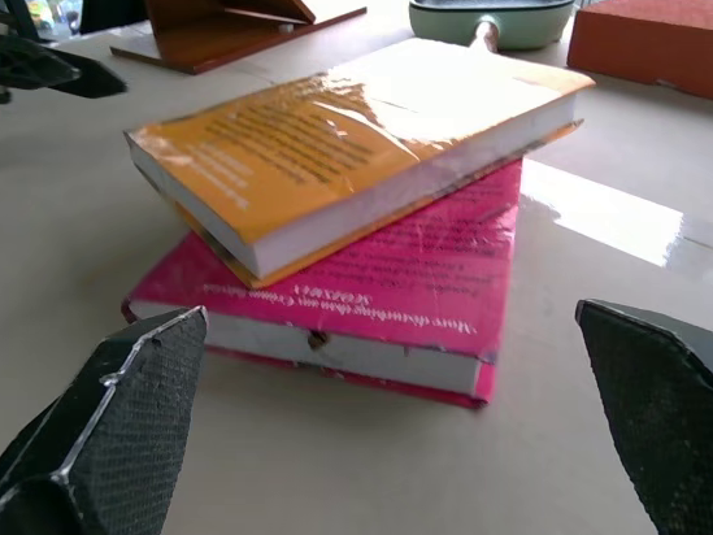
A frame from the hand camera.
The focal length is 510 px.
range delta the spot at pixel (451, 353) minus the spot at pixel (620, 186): -0.128m
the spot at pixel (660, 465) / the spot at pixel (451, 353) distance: 0.097m
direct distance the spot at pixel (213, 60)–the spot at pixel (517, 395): 0.470m
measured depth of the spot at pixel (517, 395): 0.191m
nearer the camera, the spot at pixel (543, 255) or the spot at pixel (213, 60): The spot at pixel (543, 255)
